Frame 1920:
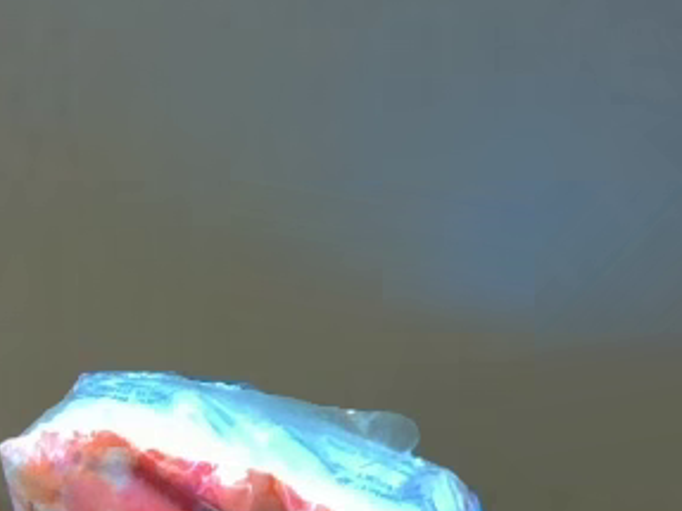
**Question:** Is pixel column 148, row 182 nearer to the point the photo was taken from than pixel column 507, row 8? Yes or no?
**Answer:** No.

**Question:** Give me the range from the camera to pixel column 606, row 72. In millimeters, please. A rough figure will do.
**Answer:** Roughly 165 mm.

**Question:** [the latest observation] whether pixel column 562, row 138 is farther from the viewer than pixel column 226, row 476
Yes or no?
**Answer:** Yes.

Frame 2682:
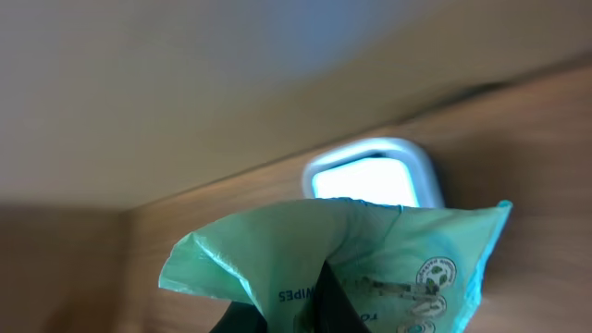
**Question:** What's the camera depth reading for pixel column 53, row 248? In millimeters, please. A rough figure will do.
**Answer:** Roughly 755 mm.

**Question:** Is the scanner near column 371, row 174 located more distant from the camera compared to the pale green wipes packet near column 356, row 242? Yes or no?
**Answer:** Yes.

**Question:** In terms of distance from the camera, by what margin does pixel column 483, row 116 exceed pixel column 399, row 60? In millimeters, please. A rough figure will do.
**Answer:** Roughly 37 mm.

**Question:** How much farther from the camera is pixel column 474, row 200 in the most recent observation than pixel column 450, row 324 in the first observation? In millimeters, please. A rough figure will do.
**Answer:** 38 mm.

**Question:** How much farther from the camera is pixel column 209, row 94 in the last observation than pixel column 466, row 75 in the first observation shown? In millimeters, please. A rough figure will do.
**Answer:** 69 mm.

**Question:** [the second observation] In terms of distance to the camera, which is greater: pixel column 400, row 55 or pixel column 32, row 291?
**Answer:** Pixel column 32, row 291.

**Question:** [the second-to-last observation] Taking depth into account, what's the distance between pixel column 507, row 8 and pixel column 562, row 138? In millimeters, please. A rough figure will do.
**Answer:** Roughly 31 mm.

